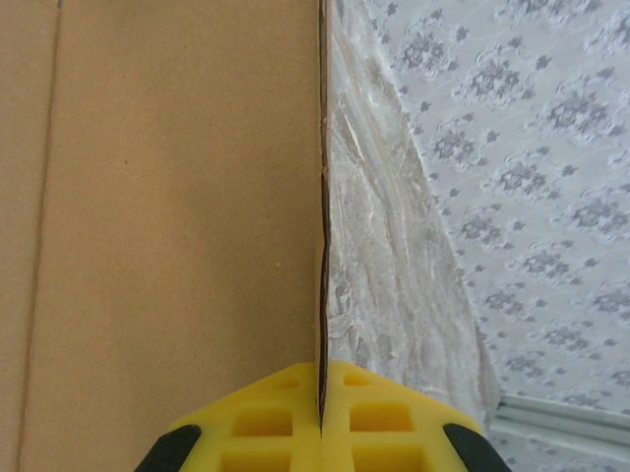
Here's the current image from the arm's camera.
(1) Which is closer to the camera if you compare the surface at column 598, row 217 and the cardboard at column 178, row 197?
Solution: Going with the cardboard at column 178, row 197.
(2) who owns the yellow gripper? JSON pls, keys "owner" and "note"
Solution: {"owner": null, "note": "can't tell from the photo"}
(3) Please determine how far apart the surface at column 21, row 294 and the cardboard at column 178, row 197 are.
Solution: I'd say 4.2 inches.
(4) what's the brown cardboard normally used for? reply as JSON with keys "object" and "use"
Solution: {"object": "brown cardboard", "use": "making boxes and packaging"}
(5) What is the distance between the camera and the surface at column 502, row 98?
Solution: 16.2 inches, roughly.
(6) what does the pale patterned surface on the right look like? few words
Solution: white with grey floral print
